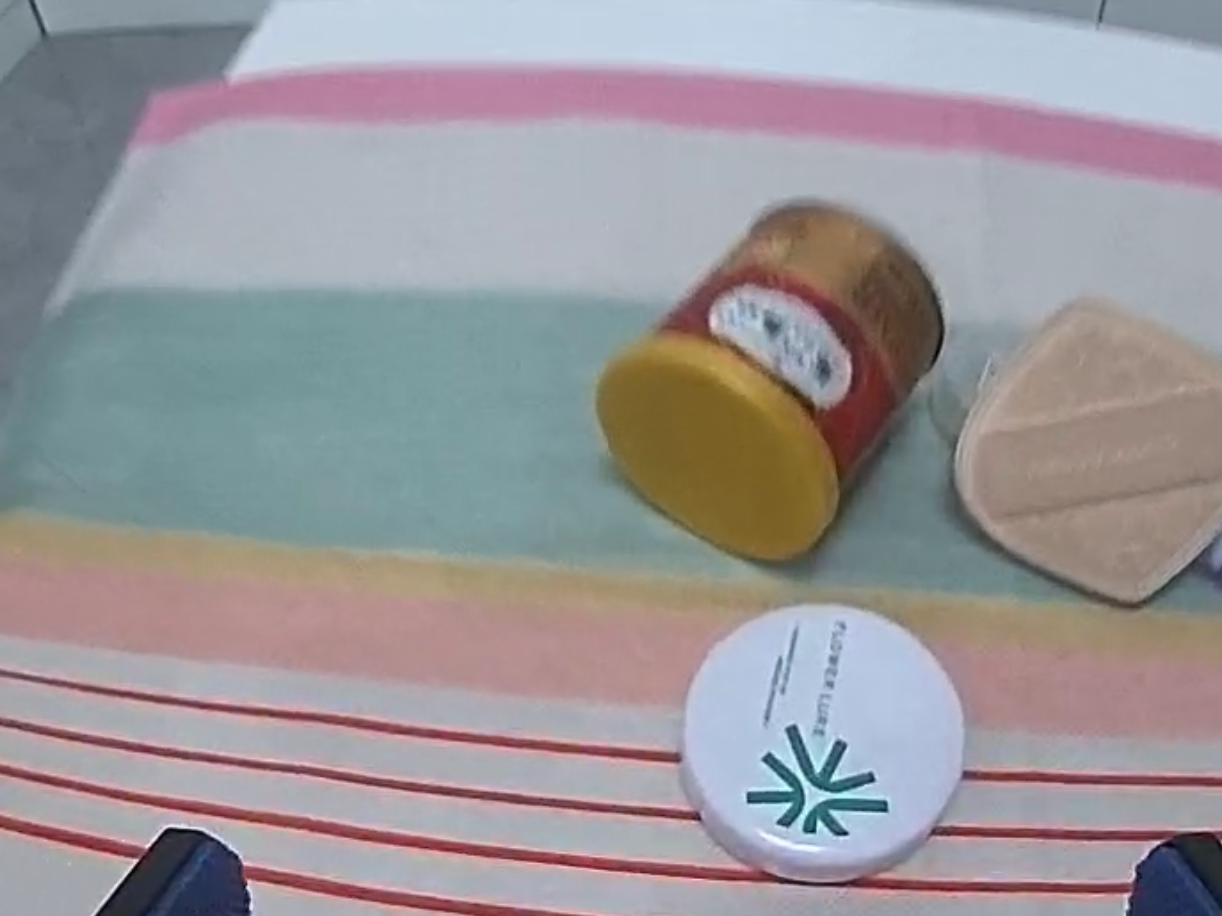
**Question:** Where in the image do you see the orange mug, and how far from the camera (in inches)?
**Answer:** I don't see the orange mug anywhere in the frame.

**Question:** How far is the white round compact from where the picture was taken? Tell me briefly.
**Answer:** I'd estimate 8.2 inches.

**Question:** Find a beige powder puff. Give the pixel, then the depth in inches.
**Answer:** column 1107, row 449, 8.9 inches

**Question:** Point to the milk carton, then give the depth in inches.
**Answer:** I can't tell, because I don't see any milk carton.

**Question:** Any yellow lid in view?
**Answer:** Yes

